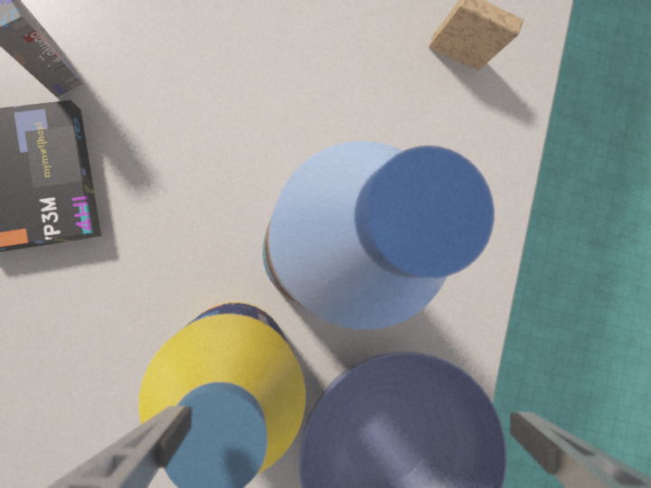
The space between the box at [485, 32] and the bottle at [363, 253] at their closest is 12.8 cm.
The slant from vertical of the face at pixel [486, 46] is 0 degrees.
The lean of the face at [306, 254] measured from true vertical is 26 degrees.
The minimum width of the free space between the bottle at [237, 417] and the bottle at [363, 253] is 1.5 cm.
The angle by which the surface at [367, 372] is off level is 41 degrees.
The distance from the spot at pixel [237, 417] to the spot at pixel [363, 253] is 6.0 cm.
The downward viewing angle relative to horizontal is 81 degrees.
